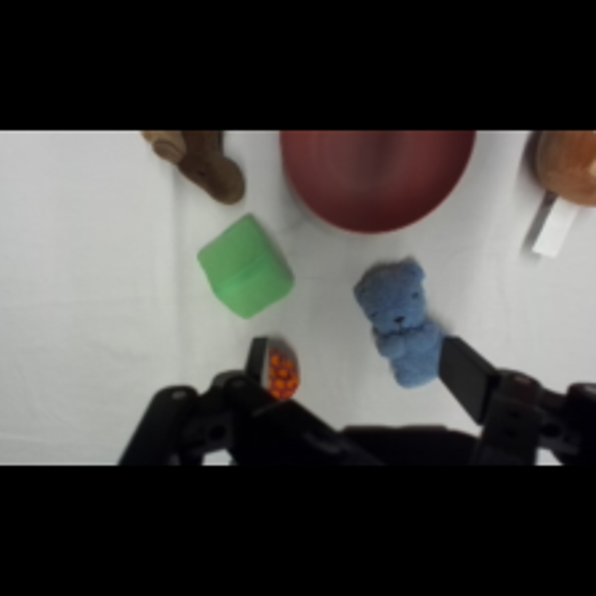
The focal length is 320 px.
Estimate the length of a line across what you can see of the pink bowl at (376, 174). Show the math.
Actual size ≈ 15.8 cm
Edges: (288, 182), (456, 182)
Size in pixels = 456 − 288 = 168 px
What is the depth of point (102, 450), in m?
0.46
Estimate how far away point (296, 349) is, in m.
0.41
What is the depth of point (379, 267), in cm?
38.0
